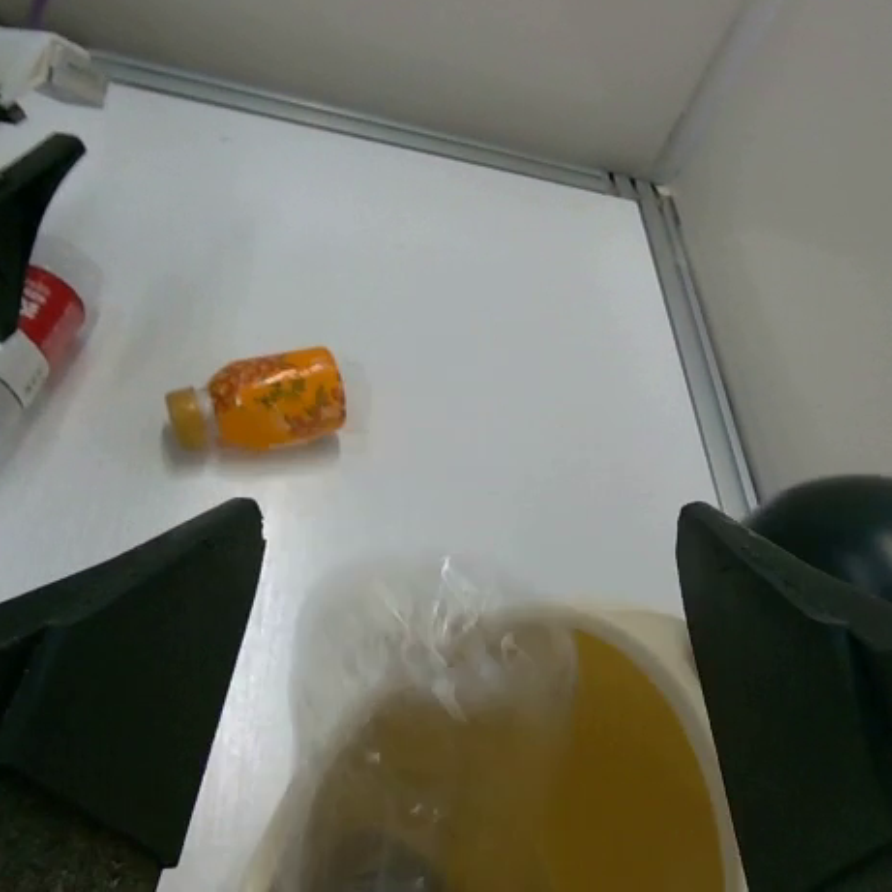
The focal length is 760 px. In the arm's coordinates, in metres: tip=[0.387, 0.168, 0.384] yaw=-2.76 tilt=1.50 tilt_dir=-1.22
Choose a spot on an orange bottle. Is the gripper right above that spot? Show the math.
Orange bottle: at (266, 403)
Spot straight below the gripper: (263, 810)
Error right in the picture: about -0.047 m
Error up in the picture: about 0.244 m
Picture right, in the arm's axes = (cos(yaw), sin(yaw)) = (cos(-2.76), sin(-2.76)) = (-0.928, -0.372)
Picture up, in the arm's axes = (-sin(yaw), cos(yaw)) = (0.372, -0.928)
Move = error right * picture right + error up * picture up = -0.047 * (-0.928, -0.372) + 0.244 * (0.372, -0.928) = (0.134, -0.209) m
Target = tip + move = (0.387, 0.168) + (0.134, -0.209) = (0.521, -0.041) m
Distance to move = sqrt(0.134^2 + (-0.209)^2) = 0.248 m
Lined up (within 0.02 m)? 0.248 >= 0.02, so no
